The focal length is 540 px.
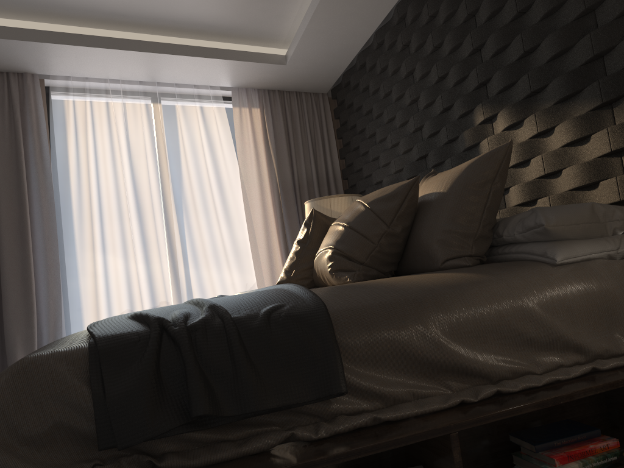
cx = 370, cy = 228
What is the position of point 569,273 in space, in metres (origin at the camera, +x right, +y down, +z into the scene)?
(0.65, 0.15, 1.75)

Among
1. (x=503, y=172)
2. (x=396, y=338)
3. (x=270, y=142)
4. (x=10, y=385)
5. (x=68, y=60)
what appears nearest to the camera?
(x=10, y=385)

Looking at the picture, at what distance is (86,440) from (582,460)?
1.23 meters

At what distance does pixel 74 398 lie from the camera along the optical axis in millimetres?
1146

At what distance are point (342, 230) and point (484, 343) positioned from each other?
87 cm

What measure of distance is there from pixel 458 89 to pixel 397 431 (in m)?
2.35

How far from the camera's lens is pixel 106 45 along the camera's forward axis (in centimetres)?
383

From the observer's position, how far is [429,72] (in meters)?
3.47

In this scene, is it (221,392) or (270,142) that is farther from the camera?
(270,142)

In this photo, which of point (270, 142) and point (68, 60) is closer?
point (68, 60)

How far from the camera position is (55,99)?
4.13m

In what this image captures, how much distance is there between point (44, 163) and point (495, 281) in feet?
12.2

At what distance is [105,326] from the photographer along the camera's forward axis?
4.43 ft

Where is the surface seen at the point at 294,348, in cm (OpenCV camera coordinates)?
(-19, 30, 133)

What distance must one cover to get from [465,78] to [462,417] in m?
2.25

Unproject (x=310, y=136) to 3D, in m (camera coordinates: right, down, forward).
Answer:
(-0.58, -0.88, 5.12)

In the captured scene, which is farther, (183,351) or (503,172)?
(503,172)

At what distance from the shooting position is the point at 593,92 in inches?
86.3

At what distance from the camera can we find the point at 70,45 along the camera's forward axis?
3.71 meters

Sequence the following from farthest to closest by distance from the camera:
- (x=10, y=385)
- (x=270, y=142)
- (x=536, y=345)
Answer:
(x=270, y=142) > (x=536, y=345) > (x=10, y=385)

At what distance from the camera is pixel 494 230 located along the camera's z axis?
86.4 inches

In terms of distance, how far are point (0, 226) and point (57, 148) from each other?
723 millimetres

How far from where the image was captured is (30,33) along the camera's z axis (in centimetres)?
359
